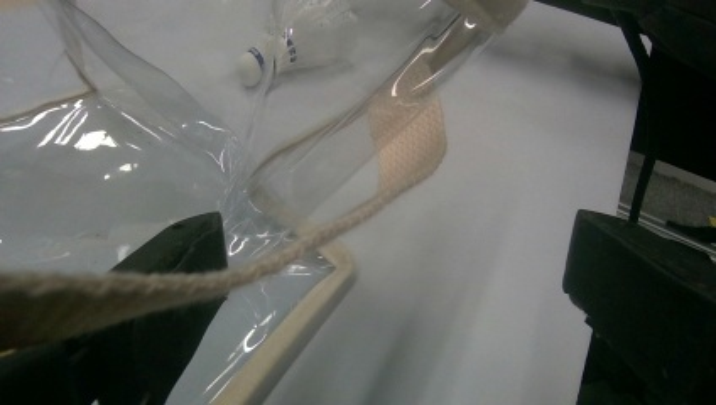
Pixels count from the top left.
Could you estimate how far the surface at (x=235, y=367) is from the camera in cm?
Roughly 14.5 cm.
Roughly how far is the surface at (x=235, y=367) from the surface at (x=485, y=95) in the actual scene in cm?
Roughly 29.1 cm.
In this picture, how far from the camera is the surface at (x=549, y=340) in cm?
Roughly 17.5 cm.
